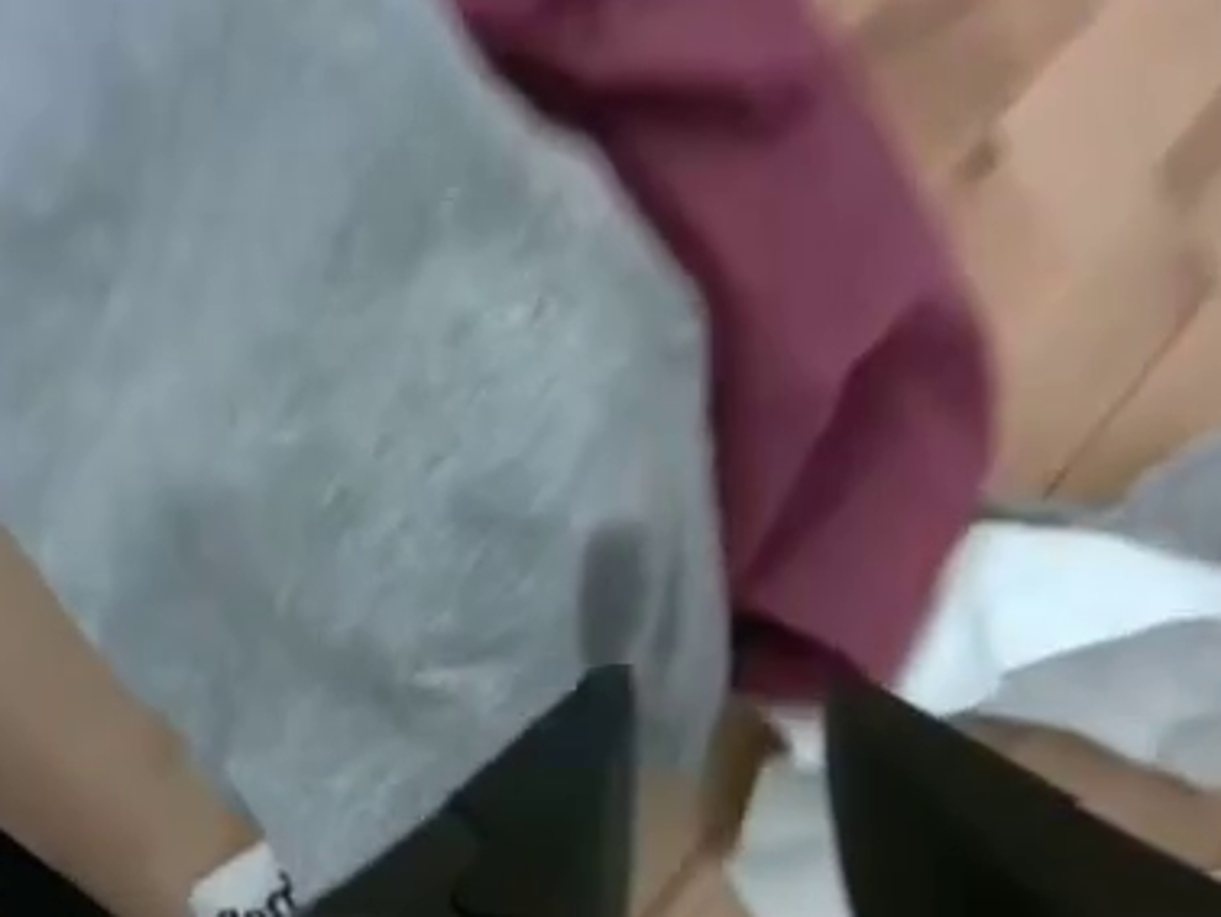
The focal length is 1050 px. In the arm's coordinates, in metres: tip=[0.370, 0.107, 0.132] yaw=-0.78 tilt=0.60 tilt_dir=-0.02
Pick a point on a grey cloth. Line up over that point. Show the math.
Grey cloth: at (241, 361)
Going straight down, the gripper lands at: (511, 669)
Offset right in the picture: about -0.041 m
Offset up in the picture: about 0.051 m
Picture right, in the arm's axes = (cos(yaw), sin(yaw)) = (cos(-0.78), sin(-0.78)) = (0.711, -0.703)
Picture up, in the arm's axes = (-sin(yaw), cos(yaw)) = (0.703, 0.711)
Move = offset right * picture right + offset up * picture up = -0.041 * (0.711, -0.703) + 0.051 * (0.703, 0.711) = (0.007, 0.065) m
New position = tip + move = (0.370, 0.107) + (0.007, 0.065) = (0.377, 0.172) m
Distance to move = sqrt(0.007^2 + 0.065^2) = 0.065 m
Lined up before the move (within 0.02 m)? 0.065 >= 0.02, so no
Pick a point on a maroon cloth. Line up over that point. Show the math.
Maroon cloth: at (808, 361)
Going straight down, the gripper lands at: (511, 669)
Offset right in the picture: about 0.058 m
Offset up in the picture: about 0.056 m
Picture right, in the arm's axes = (cos(yaw), sin(yaw)) = (cos(-0.78), sin(-0.78)) = (0.711, -0.703)
Picture up, in the arm's axes = (-sin(yaw), cos(yaw)) = (0.703, 0.711)
Move = offset right * picture right + offset up * picture up = 0.058 * (0.711, -0.703) + 0.056 * (0.703, 0.711) = (0.081, -0.001) m
New position = tip + move = (0.370, 0.107) + (0.081, -0.001) = (0.451, 0.106) m
Distance to move = sqrt(0.081^2 + (-0.001)^2) = 0.081 m
Lined up before the move (within 0.02 m)? 0.081 >= 0.02, so no
